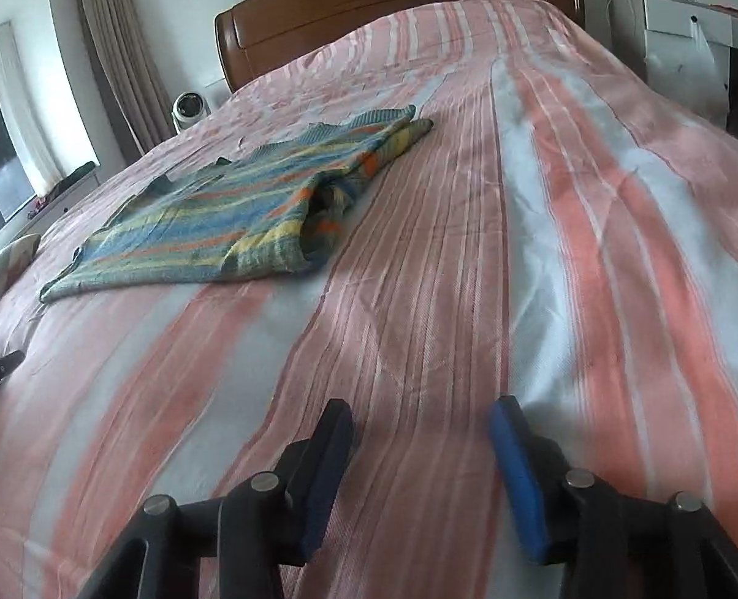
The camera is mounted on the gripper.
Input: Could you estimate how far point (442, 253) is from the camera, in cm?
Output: I'd estimate 16 centimetres.
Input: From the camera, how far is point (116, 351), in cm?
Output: The depth is 17 centimetres.
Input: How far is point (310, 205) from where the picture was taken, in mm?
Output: It's 216 millimetres away.
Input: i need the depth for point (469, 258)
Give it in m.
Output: About 0.15 metres.
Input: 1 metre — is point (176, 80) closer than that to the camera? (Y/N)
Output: N
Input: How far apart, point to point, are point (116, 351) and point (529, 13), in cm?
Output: Straight line: 153 centimetres.
